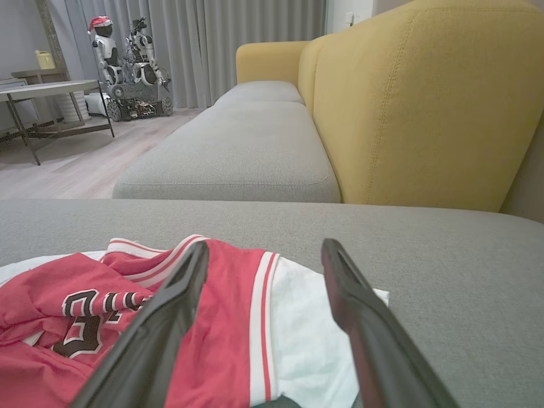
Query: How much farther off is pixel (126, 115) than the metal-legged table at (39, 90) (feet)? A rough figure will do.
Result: 4 ft
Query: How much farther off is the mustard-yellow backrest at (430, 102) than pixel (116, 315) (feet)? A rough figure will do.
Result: 1 ft
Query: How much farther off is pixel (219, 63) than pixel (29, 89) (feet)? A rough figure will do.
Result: 6 ft
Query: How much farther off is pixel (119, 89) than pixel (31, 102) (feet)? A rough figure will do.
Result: 2 ft
